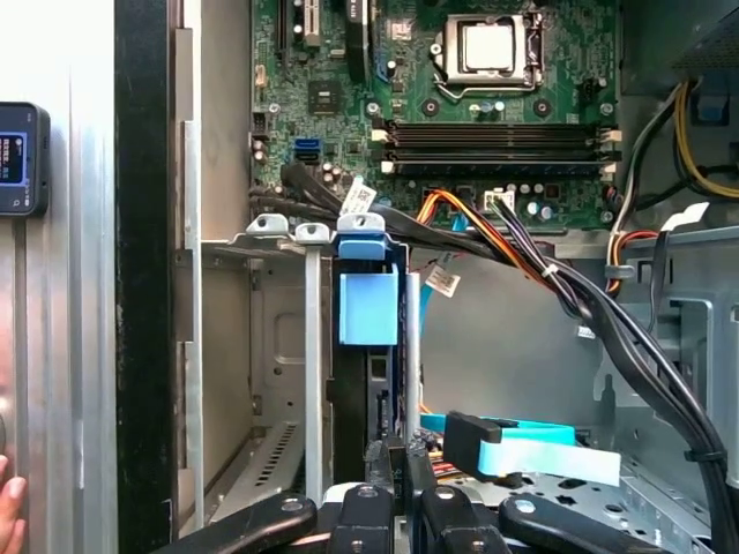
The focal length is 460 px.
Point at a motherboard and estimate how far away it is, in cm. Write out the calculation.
Location: (478, 98)
Endpoints: (253, 116), (617, 116)
Size in the image = 617 - 253 = 364 px
Actual size ≈ 24.2 cm
Distance from the camera = focal length * actual size / size in the image = 460 * 24.2 / 364 = 30.6 cm
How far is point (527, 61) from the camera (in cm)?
30.2
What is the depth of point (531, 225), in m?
0.309
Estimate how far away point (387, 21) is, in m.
0.305
